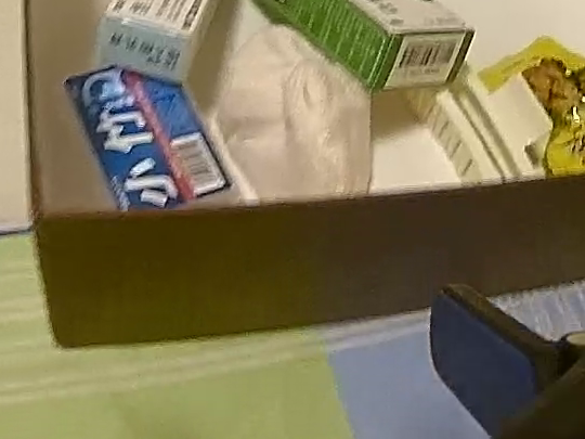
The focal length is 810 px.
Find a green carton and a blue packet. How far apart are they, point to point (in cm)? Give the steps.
Green carton: pixel (354, 4), depth ≈ 34.6 cm
Blue packet: pixel (148, 145), depth ≈ 33.5 cm
Offset in the image plane ≈ 10.7 cm
Depth offset = 34.6 − 33.5 = 1.1 cm
Total distance = √(offset in the image plane² + depth offset²) = √(10.7² + 1.1²) = 10.8 cm
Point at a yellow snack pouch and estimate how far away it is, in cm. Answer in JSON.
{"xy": [582, 113], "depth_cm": 38.9}
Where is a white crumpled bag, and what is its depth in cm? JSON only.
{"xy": [295, 118], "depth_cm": 31.3}
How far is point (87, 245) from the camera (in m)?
0.233
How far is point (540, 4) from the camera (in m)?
0.459
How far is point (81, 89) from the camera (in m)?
0.347
